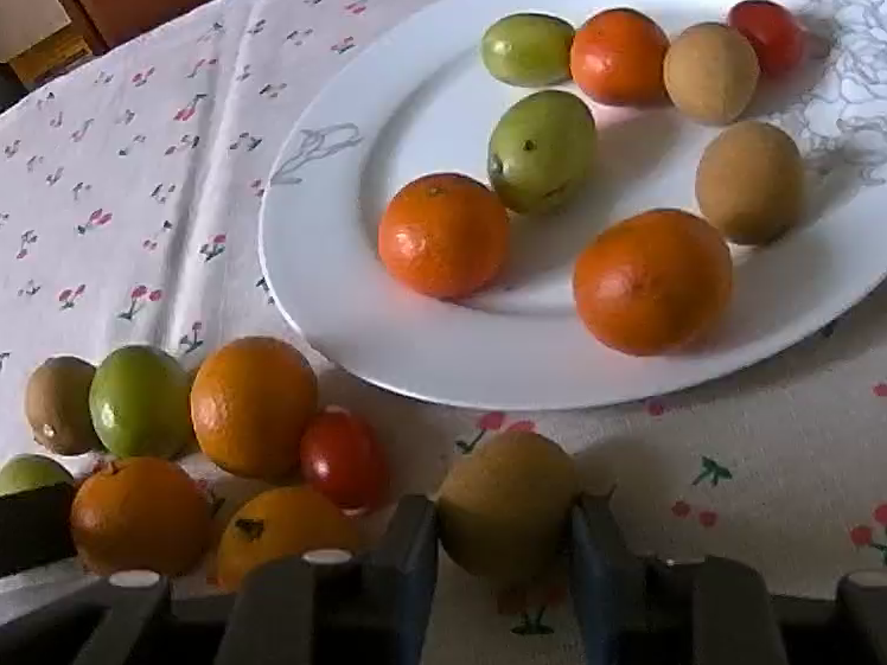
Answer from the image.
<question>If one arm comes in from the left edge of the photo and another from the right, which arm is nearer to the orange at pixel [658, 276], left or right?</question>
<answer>right</answer>
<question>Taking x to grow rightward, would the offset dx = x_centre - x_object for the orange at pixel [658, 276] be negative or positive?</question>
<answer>negative</answer>
